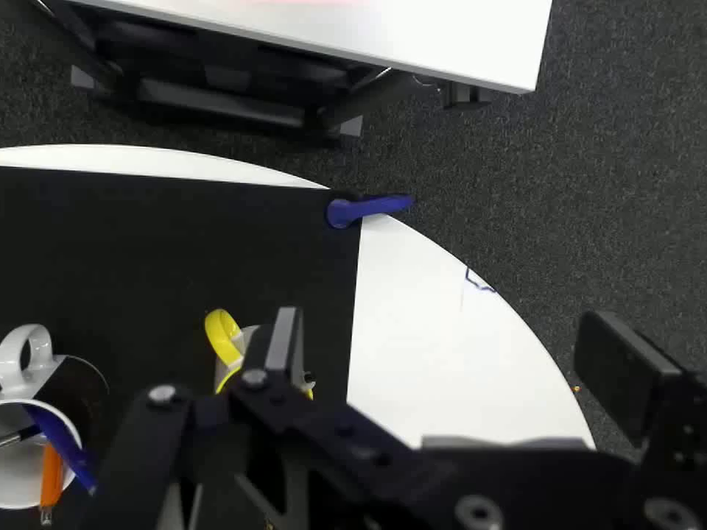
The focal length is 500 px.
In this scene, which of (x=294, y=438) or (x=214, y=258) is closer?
(x=294, y=438)

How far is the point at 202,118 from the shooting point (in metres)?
1.14

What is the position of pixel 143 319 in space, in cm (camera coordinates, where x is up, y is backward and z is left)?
(-5.2, -47.3, 19.9)

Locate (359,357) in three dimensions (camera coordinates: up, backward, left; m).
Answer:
(-0.098, -0.533, -0.006)

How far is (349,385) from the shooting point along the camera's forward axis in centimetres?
53.6

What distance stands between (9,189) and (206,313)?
200 mm

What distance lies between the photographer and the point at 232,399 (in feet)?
0.37

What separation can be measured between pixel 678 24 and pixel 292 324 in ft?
5.55

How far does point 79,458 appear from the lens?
1.183ft

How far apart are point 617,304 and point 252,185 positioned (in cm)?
137.7

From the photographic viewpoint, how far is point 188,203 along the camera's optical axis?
46.5 centimetres

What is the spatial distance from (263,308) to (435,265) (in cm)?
18.5

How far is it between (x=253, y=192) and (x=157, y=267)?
0.374 ft

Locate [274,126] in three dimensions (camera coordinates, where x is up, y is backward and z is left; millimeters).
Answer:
(314, -1140, 180)

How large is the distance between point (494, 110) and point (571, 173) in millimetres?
290

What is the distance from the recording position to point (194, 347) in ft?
1.60

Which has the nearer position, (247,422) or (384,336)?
(247,422)

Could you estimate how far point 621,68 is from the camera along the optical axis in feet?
4.55

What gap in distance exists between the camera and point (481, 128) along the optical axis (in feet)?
4.32

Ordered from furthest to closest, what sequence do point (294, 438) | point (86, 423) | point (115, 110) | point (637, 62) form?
1. point (637, 62)
2. point (115, 110)
3. point (86, 423)
4. point (294, 438)

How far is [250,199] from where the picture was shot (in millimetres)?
477

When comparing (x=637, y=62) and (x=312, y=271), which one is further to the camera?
(x=637, y=62)

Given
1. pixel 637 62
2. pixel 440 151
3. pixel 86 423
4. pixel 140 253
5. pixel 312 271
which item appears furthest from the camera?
pixel 637 62
